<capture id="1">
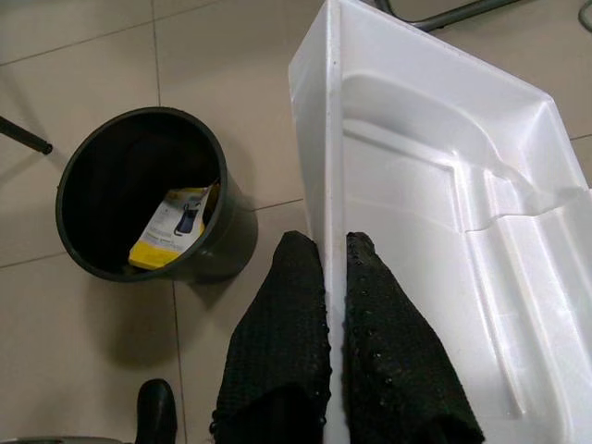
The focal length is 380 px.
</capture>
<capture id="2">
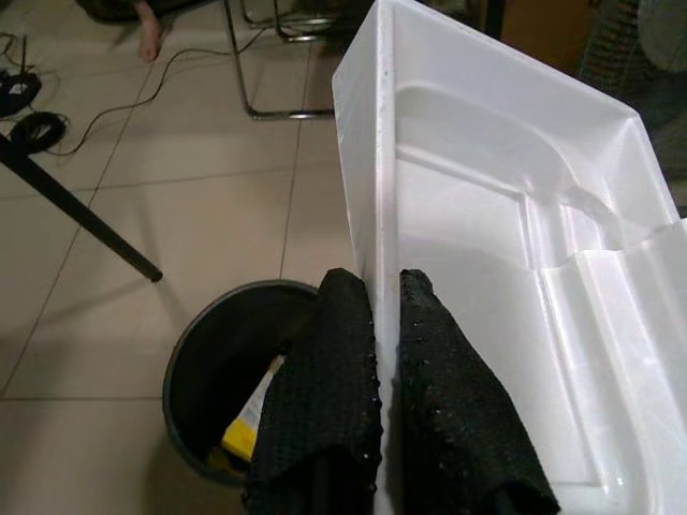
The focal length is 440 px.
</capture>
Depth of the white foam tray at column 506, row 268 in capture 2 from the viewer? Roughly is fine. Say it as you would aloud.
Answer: Sixteen centimetres
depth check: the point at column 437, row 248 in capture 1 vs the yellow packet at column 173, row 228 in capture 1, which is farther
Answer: The yellow packet at column 173, row 228 in capture 1
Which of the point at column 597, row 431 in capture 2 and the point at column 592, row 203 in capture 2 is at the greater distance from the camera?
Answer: The point at column 592, row 203 in capture 2
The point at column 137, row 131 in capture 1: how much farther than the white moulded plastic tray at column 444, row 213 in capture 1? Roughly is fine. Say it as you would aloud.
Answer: Thirty-nine centimetres
